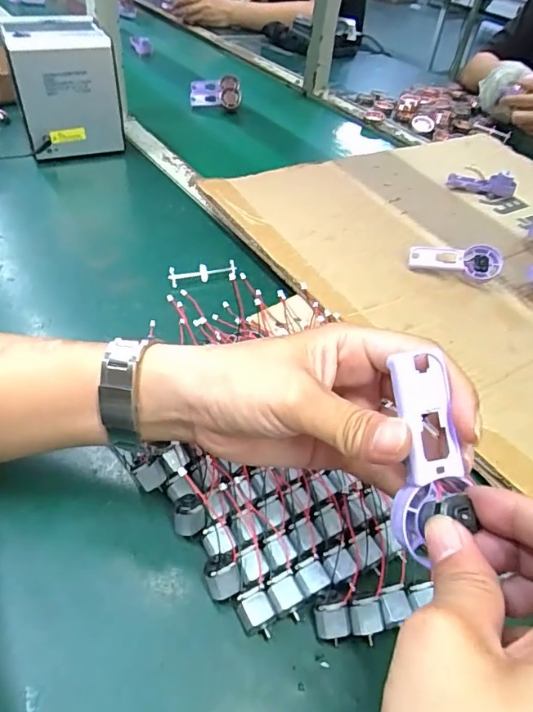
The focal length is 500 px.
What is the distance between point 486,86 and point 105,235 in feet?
2.916

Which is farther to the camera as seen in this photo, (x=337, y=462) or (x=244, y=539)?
(x=244, y=539)

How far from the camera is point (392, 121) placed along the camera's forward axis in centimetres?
97.1

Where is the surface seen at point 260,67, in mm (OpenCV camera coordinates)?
(-15, -690, 1189)

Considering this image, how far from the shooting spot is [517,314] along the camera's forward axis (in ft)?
1.719

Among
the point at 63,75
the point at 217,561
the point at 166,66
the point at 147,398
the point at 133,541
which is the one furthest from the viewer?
the point at 166,66

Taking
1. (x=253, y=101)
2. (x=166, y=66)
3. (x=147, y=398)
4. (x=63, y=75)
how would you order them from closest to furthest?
(x=147, y=398)
(x=63, y=75)
(x=253, y=101)
(x=166, y=66)

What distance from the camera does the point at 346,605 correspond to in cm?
28.8

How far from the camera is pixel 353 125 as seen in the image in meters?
0.952

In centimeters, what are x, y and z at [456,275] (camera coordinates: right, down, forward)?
(20.7, -8.8, 54.0)

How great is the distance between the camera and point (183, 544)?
0.329 meters

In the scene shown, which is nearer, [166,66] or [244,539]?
[244,539]

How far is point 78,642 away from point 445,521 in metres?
0.223

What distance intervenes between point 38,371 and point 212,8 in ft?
4.888

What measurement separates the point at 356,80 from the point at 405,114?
0.629 metres

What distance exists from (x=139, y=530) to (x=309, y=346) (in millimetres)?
184

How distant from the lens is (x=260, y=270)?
20.90 inches

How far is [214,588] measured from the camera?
0.295 meters

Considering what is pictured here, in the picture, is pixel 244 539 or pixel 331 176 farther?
pixel 331 176

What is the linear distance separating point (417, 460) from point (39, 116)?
671 mm

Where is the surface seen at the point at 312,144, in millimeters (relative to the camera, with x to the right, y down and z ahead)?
(85, -388, 911)

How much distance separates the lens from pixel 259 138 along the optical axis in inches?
35.68

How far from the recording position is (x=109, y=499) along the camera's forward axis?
1.167ft
